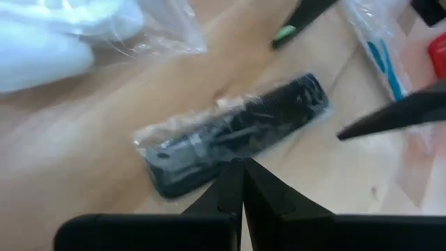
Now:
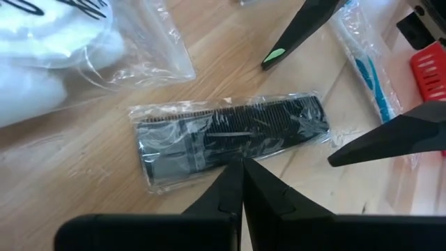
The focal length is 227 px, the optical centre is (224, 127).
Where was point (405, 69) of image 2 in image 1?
[423, 55]
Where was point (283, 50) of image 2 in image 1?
[294, 28]
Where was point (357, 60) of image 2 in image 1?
[369, 43]
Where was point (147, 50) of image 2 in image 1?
[164, 26]
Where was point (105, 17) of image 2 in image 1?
out of view
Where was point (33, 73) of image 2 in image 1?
[67, 37]
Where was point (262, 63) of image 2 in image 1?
[273, 42]
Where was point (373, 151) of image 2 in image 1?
[380, 125]
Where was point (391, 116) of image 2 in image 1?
[404, 97]
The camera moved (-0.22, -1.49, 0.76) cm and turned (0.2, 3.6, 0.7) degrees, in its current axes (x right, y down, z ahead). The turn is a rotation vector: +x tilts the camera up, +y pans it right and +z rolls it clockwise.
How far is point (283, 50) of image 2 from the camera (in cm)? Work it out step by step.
In image 1: (294, 28)
Lens distortion: small
With the camera's turn undone = (294, 28) rotated by (-0.2, -3.6, -0.7) degrees = (277, 30)
Shift in y = 30 - 50 = -20 px
Pixels from centre = 30 - 127 = -97 px
Depth = (focal length · move down - pixels from centre · move ahead) / shift = (227 · (-1.49) - (-97) · 0.76) / (-20) = (-338.23 - (-73.72)) / (-20) = -264.51 / (-20) = 13.2 cm
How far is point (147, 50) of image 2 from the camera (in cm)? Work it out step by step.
In image 1: (164, 26)
Lens distortion: small
With the camera's turn undone = (164, 26) rotated by (-0.2, -3.6, -0.7) degrees = (147, 26)
Shift in y = 26 - 50 = -24 px
Pixels from centre = 26 - 127 = -101 px
Depth = (focal length · move down - pixels from centre · move ahead) / shift = (227 · (-1.49) - (-101) · 0.76) / (-24) = (-338.23 - (-76.76)) / (-24) = -261.47 / (-24) = 10.9 cm
